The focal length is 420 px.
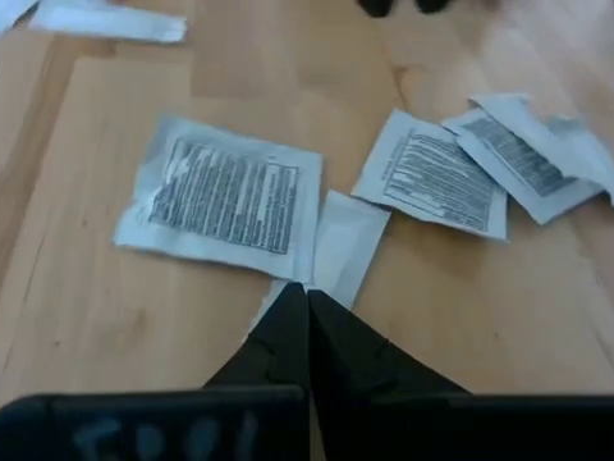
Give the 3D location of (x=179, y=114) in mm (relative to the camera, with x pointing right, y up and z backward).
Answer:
(-45, 41, -144)

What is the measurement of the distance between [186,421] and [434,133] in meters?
0.15

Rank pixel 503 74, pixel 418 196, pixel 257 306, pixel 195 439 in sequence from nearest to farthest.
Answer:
1. pixel 195 439
2. pixel 257 306
3. pixel 418 196
4. pixel 503 74

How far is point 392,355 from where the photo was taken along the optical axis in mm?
71

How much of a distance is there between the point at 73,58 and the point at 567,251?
0.19m

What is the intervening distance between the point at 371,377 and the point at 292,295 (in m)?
0.04

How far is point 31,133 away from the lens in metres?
0.13

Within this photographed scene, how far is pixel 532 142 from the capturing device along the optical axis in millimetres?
165

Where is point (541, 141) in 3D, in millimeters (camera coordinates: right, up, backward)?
(90, 34, -167)

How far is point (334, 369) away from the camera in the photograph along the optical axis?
0.08 m

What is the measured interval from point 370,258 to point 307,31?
11.9 centimetres

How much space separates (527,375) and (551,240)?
52 mm

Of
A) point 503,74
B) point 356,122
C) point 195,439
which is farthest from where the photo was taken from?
point 503,74

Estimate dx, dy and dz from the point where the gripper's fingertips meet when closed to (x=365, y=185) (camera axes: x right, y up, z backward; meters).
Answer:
(0.018, 0.035, -0.030)

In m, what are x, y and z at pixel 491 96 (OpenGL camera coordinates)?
(0.079, 0.057, -0.185)

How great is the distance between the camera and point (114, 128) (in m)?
0.14

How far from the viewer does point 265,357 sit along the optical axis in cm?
6.8

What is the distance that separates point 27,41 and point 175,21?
5.9 centimetres

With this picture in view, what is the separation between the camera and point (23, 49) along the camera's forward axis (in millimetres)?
147

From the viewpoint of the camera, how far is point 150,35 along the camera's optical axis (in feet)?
0.54

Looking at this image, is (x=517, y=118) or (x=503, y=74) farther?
(x=503, y=74)

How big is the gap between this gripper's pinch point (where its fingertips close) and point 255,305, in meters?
0.01

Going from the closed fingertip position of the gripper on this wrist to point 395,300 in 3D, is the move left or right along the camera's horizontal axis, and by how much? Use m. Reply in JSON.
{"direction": "right", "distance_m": 0.024}

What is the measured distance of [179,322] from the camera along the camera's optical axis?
0.340 feet

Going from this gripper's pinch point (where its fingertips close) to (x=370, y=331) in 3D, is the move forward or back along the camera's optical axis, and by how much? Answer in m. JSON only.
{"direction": "back", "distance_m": 0.028}

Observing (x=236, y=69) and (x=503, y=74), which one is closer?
(x=236, y=69)

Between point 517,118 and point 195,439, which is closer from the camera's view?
point 195,439
